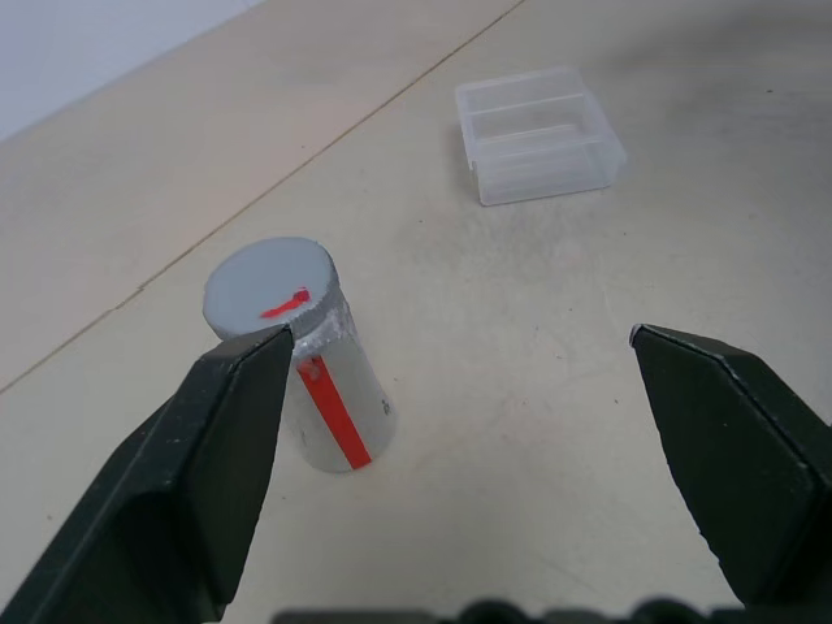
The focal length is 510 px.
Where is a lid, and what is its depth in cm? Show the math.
Position in the image: (278, 280)
Edge pixels: (206, 287), (338, 289)
Size in the image = sqrt((338 - 206)^2 + (289 - 287)^2) = 132 px
Actual size ≈ 4.6 cm
Depth = focal length * actual size / size in the image = 510 * 4.6 / 132 = 17.8 cm
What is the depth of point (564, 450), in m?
0.225
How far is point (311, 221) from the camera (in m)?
0.361
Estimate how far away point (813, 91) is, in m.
0.359
